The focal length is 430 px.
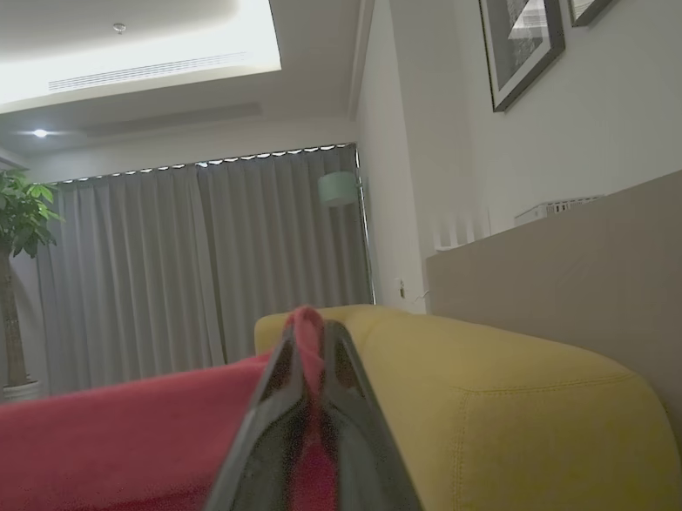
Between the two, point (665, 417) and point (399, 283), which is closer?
point (665, 417)

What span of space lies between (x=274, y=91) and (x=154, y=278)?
6.179 feet

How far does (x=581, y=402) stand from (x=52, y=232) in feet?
12.990

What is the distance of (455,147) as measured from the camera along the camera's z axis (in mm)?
1919

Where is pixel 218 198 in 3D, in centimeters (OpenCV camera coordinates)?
(-110.4, -50.5, 385.7)

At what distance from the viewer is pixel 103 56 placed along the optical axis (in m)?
2.957

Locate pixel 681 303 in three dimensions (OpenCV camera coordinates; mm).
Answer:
(418, 59, 542)

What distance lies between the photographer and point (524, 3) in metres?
1.328

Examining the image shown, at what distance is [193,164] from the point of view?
12.660 feet

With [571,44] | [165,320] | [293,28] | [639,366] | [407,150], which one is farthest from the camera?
[165,320]

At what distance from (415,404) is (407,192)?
1.478m

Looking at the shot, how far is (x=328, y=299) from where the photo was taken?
12.370 feet

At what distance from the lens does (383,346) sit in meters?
1.171

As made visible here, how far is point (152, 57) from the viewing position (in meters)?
3.036

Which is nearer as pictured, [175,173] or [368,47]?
[368,47]

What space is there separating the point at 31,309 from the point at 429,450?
4.094m

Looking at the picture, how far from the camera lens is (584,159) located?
114.7 cm

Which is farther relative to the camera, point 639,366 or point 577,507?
point 639,366

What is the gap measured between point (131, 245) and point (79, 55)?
1.539 meters

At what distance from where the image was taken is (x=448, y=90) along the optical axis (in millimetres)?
1949

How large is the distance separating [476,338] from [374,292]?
2894 mm

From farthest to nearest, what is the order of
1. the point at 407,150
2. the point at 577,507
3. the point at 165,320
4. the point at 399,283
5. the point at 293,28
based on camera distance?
the point at 165,320 → the point at 293,28 → the point at 399,283 → the point at 407,150 → the point at 577,507

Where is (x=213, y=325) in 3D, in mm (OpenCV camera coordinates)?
(-1131, 617, 3706)
